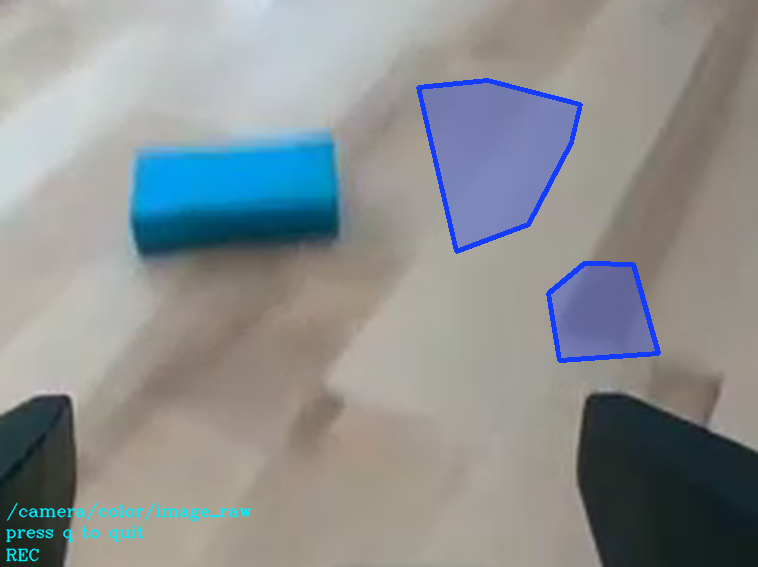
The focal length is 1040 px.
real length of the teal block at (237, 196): 6.2 centimetres
